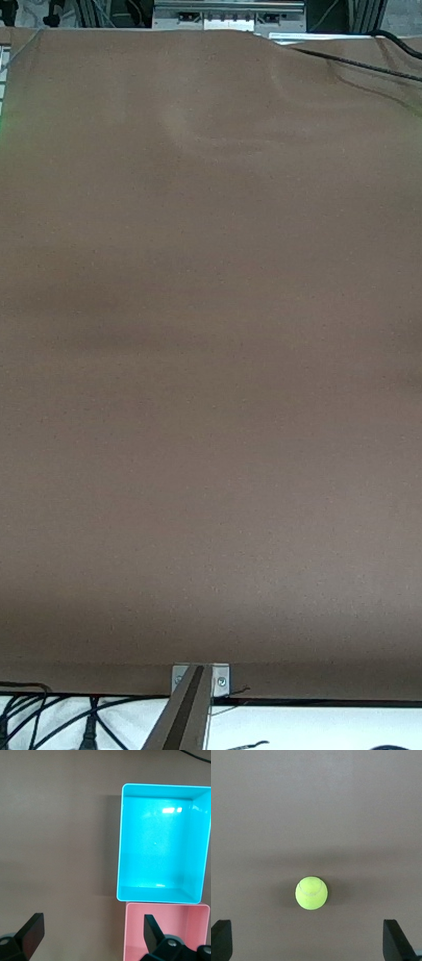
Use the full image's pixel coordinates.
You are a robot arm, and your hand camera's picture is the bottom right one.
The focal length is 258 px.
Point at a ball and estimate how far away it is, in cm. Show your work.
Pixel: (311, 894)
Endpoints: (294, 893), (328, 893)
Span in the image = 328 - 294 = 34 px
True span ≈ 6.6 cm
Distance = focal length × true span / span in the image = 258 × 6.6 / 34 = 50.1 cm
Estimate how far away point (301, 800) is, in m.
0.535
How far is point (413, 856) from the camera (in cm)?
54.6
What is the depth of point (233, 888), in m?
0.559
